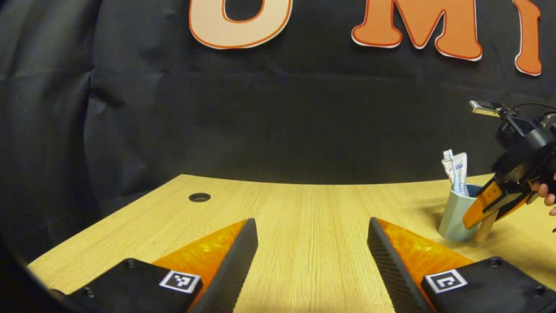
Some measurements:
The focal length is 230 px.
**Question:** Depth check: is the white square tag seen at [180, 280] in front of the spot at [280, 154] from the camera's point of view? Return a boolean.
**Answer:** true

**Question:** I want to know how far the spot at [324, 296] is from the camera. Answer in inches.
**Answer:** 10.4 inches

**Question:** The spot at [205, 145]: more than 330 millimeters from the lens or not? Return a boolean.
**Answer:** true

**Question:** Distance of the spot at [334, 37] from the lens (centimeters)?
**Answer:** 45.2 centimeters

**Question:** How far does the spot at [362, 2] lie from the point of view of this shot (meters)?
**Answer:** 0.398 meters

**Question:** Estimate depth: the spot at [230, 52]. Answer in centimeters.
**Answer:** 51.1 centimeters

